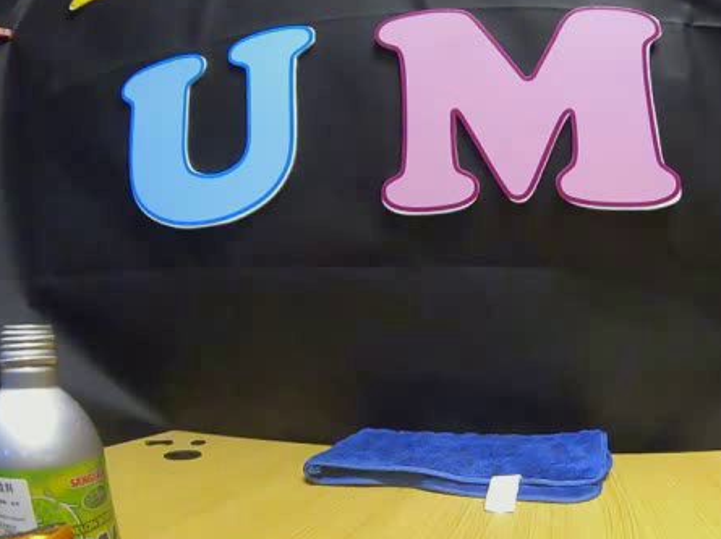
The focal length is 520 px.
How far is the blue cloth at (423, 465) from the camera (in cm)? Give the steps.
True size: about 36.2 cm
Edges: (305, 464), (610, 467)
Size in pixels = sqrt((610 - 305)^2 + (467 - 464)^2) = 305 px
Distance from the camera = focal length * true size / size in pixels = 520 * 36.2 / 305 = 61.7 cm
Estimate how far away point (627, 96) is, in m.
0.549
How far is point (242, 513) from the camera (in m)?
0.473
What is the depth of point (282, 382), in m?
0.746
